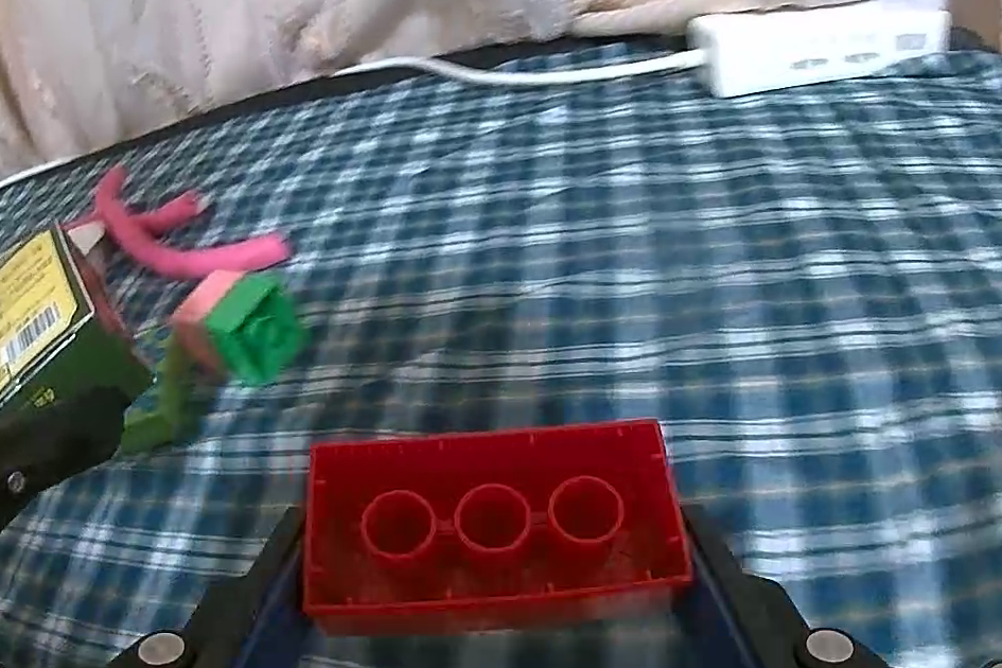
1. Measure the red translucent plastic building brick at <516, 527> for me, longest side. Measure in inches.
I'd say 2.4 inches.
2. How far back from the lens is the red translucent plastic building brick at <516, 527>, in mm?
Its depth is about 108 millimeters.
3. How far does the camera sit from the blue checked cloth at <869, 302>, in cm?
Approximately 21.1 centimeters.
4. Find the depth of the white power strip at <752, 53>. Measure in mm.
Close to 330 millimeters.
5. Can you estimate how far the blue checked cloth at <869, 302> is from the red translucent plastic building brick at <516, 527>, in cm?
About 17.3 centimeters.
